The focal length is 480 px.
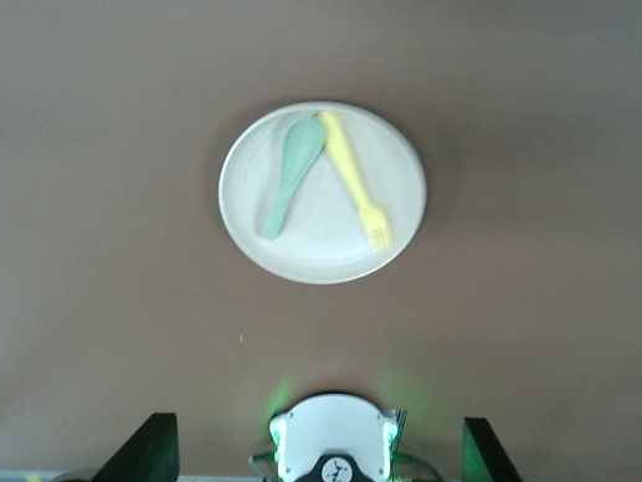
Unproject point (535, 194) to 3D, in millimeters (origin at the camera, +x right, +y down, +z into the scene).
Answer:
(220, -48, 482)

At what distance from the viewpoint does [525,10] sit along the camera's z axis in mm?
389

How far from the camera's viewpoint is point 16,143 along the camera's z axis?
469 mm

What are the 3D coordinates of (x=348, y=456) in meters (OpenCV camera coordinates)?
(0.036, 0.281, 0.613)

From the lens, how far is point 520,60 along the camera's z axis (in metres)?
0.410

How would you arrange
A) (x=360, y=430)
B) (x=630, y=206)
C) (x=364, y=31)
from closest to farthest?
(x=364, y=31) → (x=630, y=206) → (x=360, y=430)

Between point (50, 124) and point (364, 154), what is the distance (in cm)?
28.9

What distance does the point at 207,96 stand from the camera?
0.439 meters

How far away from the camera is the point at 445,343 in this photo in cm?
60.7

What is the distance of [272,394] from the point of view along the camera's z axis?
26.43 inches

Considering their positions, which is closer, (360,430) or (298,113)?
(298,113)

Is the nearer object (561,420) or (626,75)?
(626,75)

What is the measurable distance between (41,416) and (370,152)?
0.617 metres

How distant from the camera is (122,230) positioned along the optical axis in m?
0.522

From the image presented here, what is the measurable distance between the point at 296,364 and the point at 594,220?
1.309 ft

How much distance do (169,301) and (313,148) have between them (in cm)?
26.3

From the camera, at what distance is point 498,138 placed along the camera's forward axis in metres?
0.450

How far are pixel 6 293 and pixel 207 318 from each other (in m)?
0.229

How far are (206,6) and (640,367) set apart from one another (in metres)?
0.680

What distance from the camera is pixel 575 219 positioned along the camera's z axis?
496mm

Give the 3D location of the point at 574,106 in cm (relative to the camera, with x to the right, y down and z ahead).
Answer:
(23.2, -12.4, 43.0)

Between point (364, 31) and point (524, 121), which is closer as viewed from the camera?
point (364, 31)

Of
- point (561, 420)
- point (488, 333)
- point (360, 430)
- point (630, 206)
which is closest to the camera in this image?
point (630, 206)
